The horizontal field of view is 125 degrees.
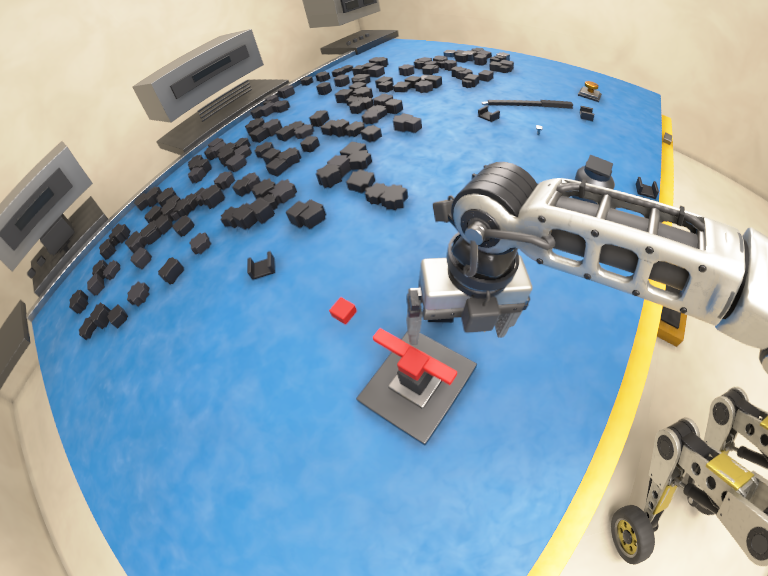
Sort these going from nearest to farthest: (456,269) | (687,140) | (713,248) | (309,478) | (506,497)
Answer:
(713,248) → (456,269) → (506,497) → (309,478) → (687,140)

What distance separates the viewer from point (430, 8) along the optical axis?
2.263 m

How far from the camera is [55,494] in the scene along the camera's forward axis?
1.059 m

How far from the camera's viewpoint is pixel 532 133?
0.843m

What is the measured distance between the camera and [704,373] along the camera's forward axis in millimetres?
1021

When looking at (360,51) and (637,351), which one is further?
(360,51)

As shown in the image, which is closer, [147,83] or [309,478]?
[309,478]

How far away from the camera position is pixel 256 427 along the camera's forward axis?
49.3 centimetres

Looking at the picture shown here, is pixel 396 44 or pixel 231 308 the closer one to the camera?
pixel 231 308

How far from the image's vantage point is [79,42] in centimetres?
110.6

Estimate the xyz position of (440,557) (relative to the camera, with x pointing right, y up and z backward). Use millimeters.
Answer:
(72, -344, -352)

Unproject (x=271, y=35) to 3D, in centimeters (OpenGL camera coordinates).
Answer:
(-88.0, 197.6, -215.6)

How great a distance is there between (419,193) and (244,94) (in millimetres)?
998

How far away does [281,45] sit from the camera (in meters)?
2.277

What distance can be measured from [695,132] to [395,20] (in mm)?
2658

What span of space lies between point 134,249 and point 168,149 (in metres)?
0.618

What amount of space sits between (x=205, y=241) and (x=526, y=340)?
702 mm

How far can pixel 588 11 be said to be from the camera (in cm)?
157.7

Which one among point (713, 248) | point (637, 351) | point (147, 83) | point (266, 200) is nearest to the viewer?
point (713, 248)

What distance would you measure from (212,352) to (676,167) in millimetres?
2820

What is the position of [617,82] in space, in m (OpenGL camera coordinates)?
(0.957, 0.842, -1.042)

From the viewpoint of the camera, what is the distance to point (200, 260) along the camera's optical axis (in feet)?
2.422

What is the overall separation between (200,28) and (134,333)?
2247 millimetres
